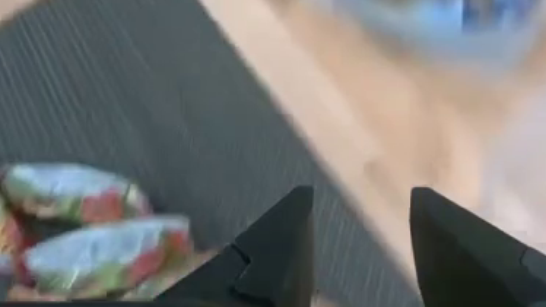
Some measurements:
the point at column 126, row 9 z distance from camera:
17.3 inches
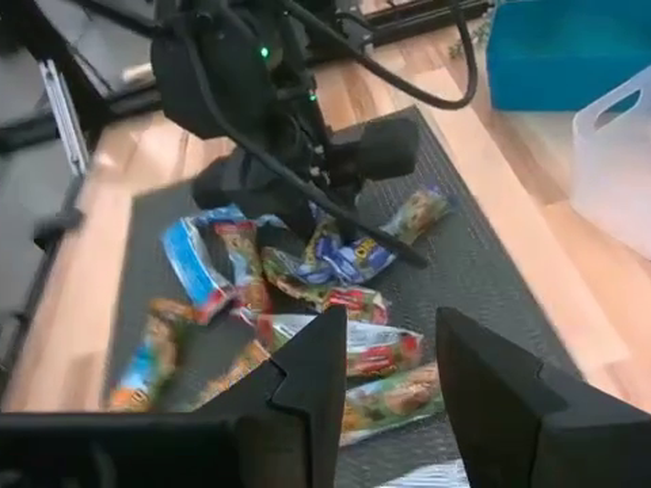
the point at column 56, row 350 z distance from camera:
16.2 inches
